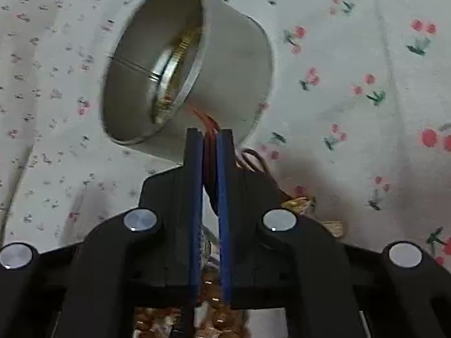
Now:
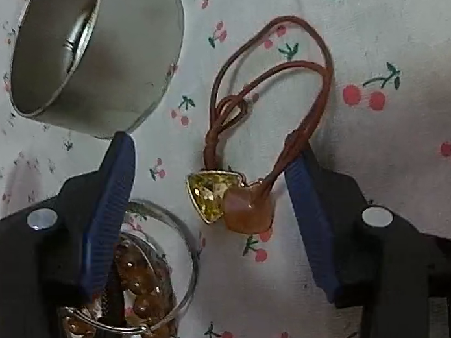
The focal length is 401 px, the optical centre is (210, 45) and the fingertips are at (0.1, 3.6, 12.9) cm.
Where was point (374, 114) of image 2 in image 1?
[447, 155]
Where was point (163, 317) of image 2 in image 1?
[236, 330]
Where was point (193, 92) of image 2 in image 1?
[283, 129]
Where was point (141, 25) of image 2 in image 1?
[235, 65]
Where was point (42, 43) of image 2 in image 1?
[128, 74]
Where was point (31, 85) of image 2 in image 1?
[120, 113]
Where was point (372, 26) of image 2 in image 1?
[449, 80]
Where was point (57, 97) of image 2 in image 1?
[159, 129]
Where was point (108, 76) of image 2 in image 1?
[206, 111]
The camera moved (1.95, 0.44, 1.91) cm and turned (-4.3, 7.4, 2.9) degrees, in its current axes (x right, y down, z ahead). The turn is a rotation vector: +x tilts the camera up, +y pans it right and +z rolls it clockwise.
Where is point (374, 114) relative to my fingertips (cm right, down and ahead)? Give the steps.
Same point in image 1: (447, 155)
Lens distortion: too large to triangulate
Depth by eye ≈ 11.0 cm
Right of the camera ≈ 4.8 cm
Down from the camera ≈ 2.0 cm
From the fingertips = (right, down, depth) − fingertips = (4.8, 2.0, 11.0) − (0.1, 3.6, 12.9) = (4.7, -1.6, -1.9) cm
If I closed now, would that point be between the fingertips? no
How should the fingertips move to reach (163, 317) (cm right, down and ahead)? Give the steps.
Same point in image 1: (236, 330)
Lens distortion: too large to triangulate
Depth by eye ≈ 13.5 cm
Right of the camera ≈ -1.9 cm
Down from the camera ≈ 11.1 cm
From the fingertips = (right, down, depth) − fingertips = (-1.9, 11.1, 13.5) − (0.1, 3.6, 12.9) = (-2.0, 7.5, 0.6) cm
If I closed now, would that point be between the fingertips? no
